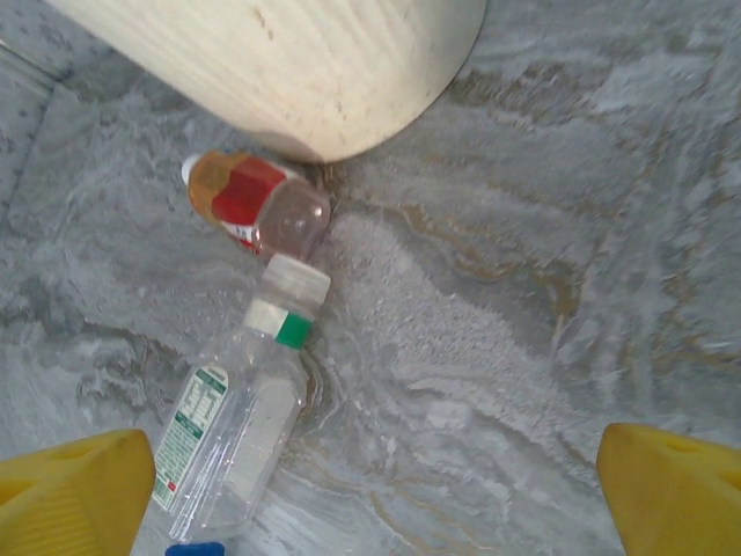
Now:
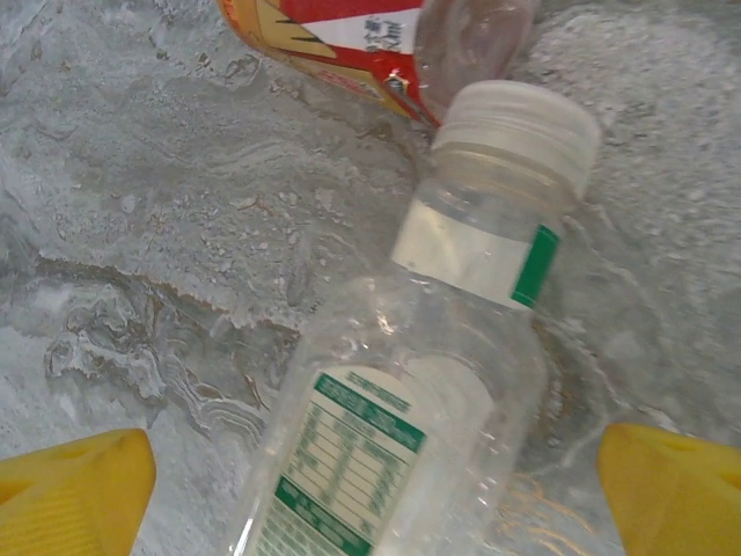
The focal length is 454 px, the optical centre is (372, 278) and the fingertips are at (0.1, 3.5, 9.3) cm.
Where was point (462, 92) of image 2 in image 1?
[273, 257]
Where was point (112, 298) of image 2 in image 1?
[124, 347]
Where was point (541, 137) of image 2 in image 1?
[296, 280]
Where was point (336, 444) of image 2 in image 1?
[198, 394]
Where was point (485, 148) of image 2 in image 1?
[276, 282]
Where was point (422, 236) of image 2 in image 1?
[254, 315]
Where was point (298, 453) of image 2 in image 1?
[185, 400]
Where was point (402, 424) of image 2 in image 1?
[220, 385]
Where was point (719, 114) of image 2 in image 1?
[391, 267]
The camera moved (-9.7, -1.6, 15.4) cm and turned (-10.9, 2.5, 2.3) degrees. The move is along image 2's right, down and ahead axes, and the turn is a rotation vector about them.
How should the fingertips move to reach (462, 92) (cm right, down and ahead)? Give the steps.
In image 1: (273, 257)
Lens distortion: small
Without the rotation = (273, 257) rotated by (10.9, -2.5, -2.3) degrees = (246, 173)
Parallax in x = 246 - 462 = -216 px
Pixels from centre = 246 - 372 = -126 px
Depth = (focal length * move right - pixels from centre * move ahead) / parallax = (454 * (-9.7) - (-126) * 15.4) / (-216) = (-4403.8 - (-1940.4)) / (-216) = -2463.4 / (-216) = 11.4 cm
Right of the camera = (x - centre x) * depth / focal length = (462 - 372) * 11.4 / 454 = 2.3 cm
Down from the camera = (y - centre y) * depth / focal length = (92 - 278) * 11.4 / 454 = -4.7 cm
From the fingertips = (right, down, depth) - fingertips = (2.3, -4.7, 11.4) - (0.1, 3.5, 9.3) = (2.2, -8.2, 2.1) cm
Between the fingers? no
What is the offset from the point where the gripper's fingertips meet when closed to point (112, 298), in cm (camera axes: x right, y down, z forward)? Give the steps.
In image 1: (124, 347)
Lens distortion: small
Without the rotation = (124, 347) rotated by (10.9, -2.5, -2.3) degrees = (102, 271)
Parallax in y = 271 - 298 = -27 px
Pixels from centre = 271 - 278 = -7 px
Depth = (focal length * move down - pixels from centre * move ahead) / parallax = (454 * (-1.6) - (-7) * 15.4) / (-27) = (-726.4 - (-107.8)) / (-27) = -618.6 / (-27) = 22.9 cm
Right of the camera = (x - centre x) * depth / focal length = (112 - 372) * 22.9 / 454 = -13.1 cm
Down from the camera = (y - centre y) * depth / focal length = (298 - 278) * 22.9 / 454 = 1.0 cm
From the fingertips = (right, down, depth) - fingertips = (-13.1, 1.0, 22.9) - (0.1, 3.5, 9.3) = (-13.2, -2.5, 13.6) cm
Between the fingers? no
